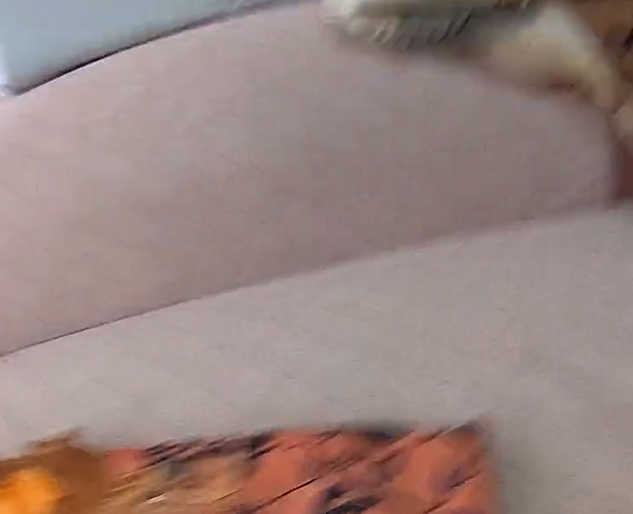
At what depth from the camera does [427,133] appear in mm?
436

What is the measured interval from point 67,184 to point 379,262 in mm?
271

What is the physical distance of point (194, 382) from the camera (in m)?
0.328

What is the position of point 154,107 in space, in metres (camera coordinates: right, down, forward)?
(-0.132, -0.136, 0.440)

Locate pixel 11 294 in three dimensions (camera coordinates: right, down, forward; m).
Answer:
(-0.276, 0.021, 0.436)

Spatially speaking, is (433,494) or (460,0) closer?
(433,494)

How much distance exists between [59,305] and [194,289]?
0.415 feet

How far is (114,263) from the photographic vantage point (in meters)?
0.438

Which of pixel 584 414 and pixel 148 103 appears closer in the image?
pixel 584 414

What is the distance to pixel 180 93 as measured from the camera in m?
0.442

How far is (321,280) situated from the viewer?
41.2 cm

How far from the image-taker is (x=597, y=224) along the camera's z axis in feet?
1.398

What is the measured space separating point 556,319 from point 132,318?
0.326 m

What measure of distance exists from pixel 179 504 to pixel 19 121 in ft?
1.338

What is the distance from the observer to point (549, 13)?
0.399m

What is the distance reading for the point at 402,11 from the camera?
1.306ft

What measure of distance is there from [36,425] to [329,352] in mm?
206

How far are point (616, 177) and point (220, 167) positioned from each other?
357 mm

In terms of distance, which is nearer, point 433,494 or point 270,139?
point 433,494

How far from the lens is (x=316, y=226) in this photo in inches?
17.46

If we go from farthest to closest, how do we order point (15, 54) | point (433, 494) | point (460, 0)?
point (15, 54) > point (460, 0) > point (433, 494)

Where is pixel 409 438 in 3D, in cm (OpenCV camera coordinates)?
(4.5, 8.2, 23.6)

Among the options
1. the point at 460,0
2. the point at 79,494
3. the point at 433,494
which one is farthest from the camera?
the point at 460,0
